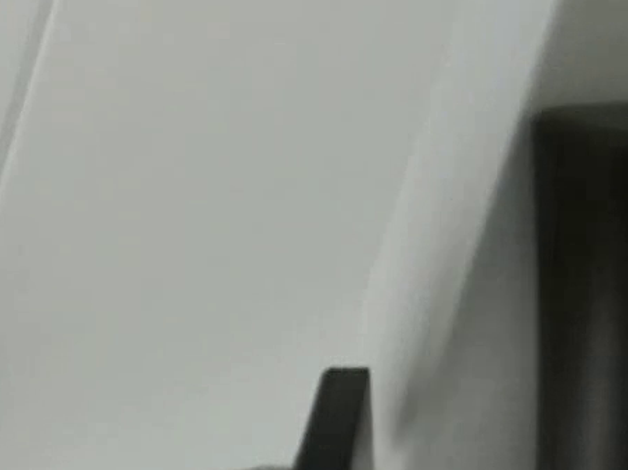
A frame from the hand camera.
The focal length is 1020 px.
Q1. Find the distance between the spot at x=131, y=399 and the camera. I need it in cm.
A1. 45 cm

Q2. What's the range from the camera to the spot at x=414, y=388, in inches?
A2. 6 in

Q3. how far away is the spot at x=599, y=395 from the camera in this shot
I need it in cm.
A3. 15 cm

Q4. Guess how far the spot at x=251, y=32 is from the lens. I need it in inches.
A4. 17 in

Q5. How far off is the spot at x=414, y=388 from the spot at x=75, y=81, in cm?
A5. 28 cm

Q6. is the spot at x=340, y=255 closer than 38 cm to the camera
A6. no

